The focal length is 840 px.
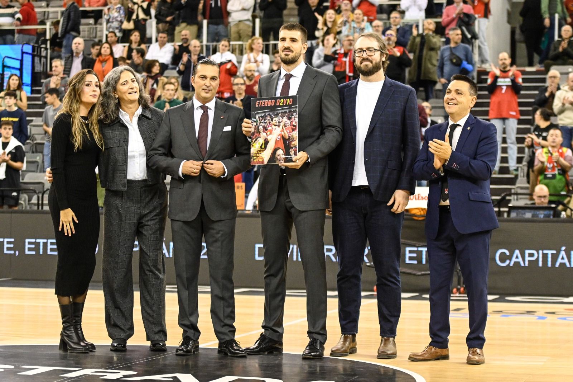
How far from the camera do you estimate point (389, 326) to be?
620cm

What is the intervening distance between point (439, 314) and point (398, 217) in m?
0.77

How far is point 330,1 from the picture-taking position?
1706 cm

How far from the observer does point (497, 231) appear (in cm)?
1076

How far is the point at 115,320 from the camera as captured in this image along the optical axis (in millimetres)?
6383

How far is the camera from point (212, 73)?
629cm

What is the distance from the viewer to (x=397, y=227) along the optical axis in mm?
6176

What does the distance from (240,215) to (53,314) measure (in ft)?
11.6

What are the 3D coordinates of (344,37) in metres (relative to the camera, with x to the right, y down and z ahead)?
(1.04, -2.73, 15.02)

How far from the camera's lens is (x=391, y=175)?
6.14 m

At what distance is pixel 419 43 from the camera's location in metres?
15.2

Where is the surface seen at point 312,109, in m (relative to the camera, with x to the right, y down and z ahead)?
(0.19, -0.59, 6.14)

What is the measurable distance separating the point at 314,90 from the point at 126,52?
12.4 metres

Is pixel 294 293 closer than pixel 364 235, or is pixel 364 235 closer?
pixel 364 235

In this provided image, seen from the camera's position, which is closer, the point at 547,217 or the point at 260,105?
the point at 260,105

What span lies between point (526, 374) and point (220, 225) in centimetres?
241

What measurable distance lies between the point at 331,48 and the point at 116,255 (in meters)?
9.65

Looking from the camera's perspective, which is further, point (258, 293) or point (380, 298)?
point (258, 293)

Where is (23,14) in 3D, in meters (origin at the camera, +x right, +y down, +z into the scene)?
(-6.47, -4.32, 20.66)

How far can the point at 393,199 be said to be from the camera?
6082mm

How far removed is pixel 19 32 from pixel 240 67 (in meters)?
7.02
